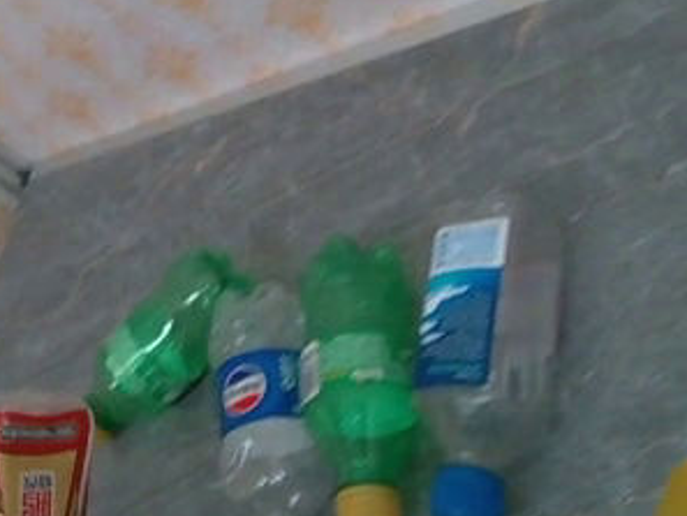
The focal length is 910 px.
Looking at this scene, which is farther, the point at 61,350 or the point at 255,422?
the point at 61,350

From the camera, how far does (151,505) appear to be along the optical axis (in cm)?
57.9

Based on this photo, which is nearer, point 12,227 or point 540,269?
point 540,269

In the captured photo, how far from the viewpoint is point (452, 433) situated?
427 millimetres

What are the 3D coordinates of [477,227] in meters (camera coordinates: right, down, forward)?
(0.065, -0.016, 0.469)

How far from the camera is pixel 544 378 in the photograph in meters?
0.450

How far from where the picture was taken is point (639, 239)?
0.477m

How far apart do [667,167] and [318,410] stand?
216mm

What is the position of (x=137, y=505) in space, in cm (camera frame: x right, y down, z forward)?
(-13.3, 15.9, 58.6)

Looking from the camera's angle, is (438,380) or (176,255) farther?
(176,255)

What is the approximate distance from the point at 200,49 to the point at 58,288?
241 millimetres

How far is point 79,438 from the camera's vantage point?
1.064 feet

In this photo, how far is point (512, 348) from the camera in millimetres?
434

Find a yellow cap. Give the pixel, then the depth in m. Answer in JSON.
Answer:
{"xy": [368, 512], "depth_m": 0.439}

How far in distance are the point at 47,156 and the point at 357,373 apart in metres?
0.596

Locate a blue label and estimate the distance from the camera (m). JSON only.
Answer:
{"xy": [477, 334], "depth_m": 0.435}

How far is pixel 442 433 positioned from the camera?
1.415 feet

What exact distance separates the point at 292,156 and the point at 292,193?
0.114ft

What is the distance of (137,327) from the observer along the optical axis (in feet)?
1.894
